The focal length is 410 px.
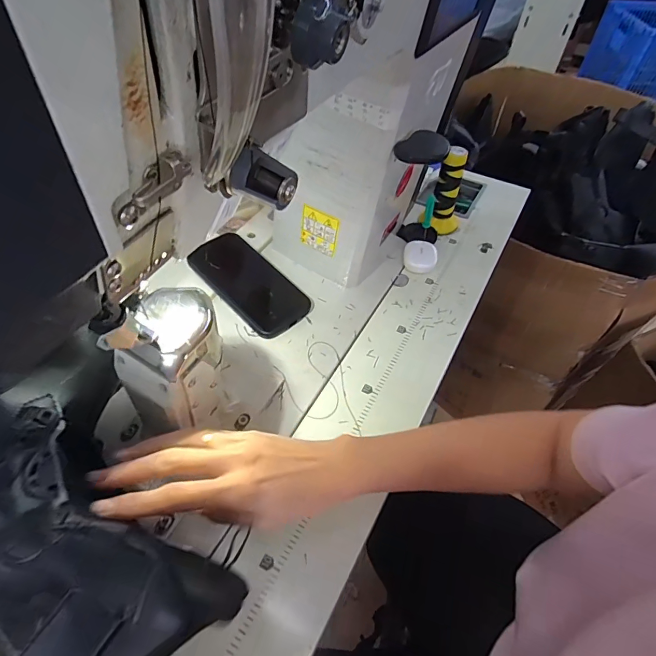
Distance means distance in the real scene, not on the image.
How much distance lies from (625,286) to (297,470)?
0.666m

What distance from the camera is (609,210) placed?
77.8cm

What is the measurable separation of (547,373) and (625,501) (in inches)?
26.08

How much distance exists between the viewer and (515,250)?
2.392ft

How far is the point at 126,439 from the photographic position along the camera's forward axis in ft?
1.296

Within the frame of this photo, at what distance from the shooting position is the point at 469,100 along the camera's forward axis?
129.7 centimetres

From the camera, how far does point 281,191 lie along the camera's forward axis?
7.06 inches

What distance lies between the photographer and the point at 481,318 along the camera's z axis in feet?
2.934

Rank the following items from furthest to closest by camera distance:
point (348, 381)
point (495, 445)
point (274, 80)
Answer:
point (348, 381) > point (495, 445) > point (274, 80)

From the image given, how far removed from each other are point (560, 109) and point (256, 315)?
131.1 cm

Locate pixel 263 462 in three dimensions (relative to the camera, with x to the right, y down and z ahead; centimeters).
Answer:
(-4.7, 9.9, 30.3)

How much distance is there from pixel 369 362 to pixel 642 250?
1.851ft

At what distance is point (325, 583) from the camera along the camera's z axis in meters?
0.355

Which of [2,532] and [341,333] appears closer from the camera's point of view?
[2,532]

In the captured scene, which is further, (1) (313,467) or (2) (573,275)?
(2) (573,275)

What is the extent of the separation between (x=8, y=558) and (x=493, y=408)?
3.365 feet

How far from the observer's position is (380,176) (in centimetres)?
42.5

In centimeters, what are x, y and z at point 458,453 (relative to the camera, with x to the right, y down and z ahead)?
(11.3, 10.8, 35.5)

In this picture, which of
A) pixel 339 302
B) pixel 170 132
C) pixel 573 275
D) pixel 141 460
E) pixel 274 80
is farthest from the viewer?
pixel 573 275

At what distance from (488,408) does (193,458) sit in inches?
36.04

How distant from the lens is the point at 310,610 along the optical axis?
0.344m

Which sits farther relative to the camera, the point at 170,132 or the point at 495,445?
the point at 495,445

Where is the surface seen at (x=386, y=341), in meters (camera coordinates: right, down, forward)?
(0.073, 0.016, 0.513)
